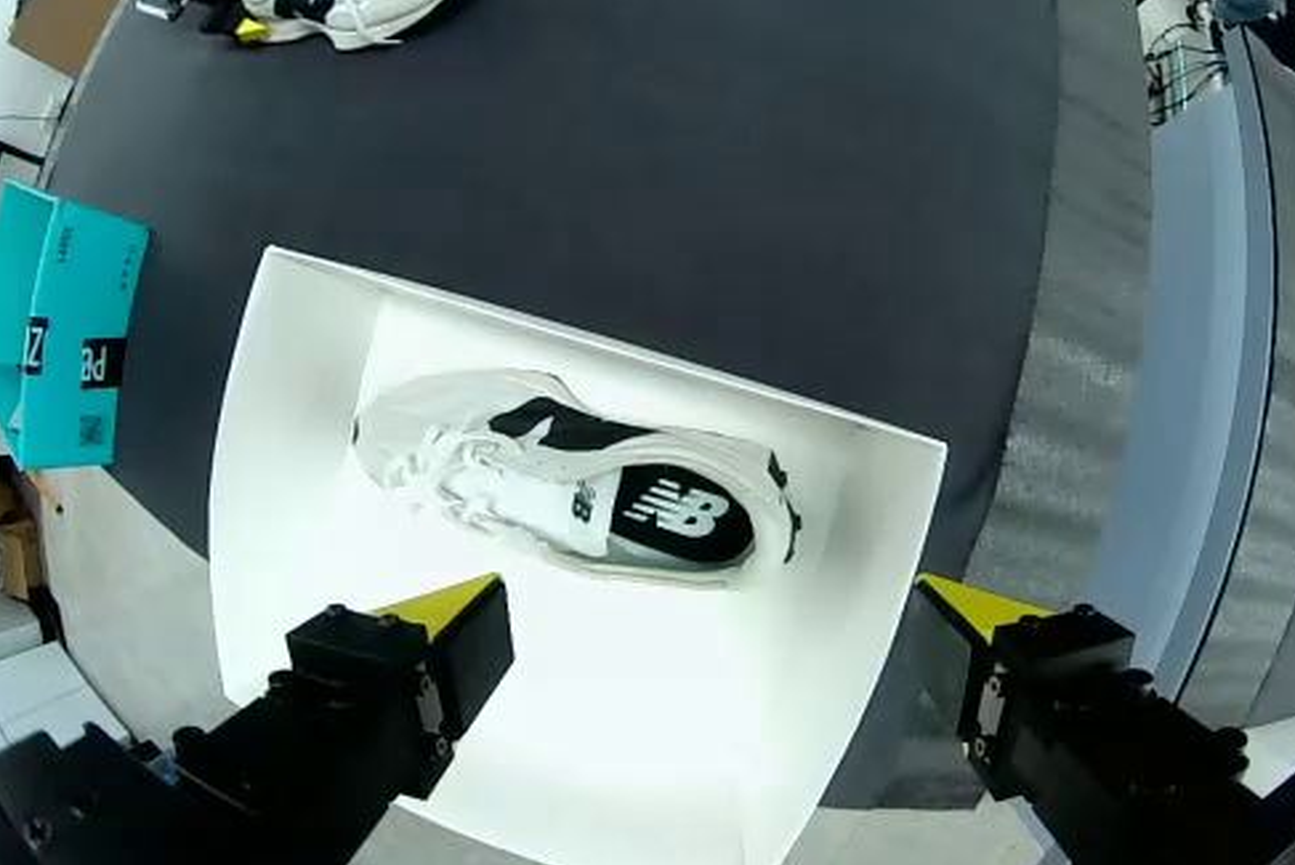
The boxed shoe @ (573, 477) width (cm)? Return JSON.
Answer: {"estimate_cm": 8.1}
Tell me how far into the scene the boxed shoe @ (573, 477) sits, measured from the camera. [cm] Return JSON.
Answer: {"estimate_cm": 28.5}
